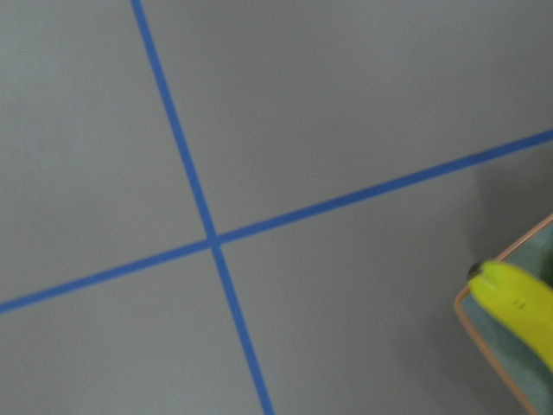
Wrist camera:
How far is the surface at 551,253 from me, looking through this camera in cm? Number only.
32.3
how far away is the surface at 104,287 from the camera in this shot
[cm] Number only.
39.9
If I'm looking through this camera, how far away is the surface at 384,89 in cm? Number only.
38.0
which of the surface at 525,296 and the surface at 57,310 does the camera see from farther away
surface at 57,310
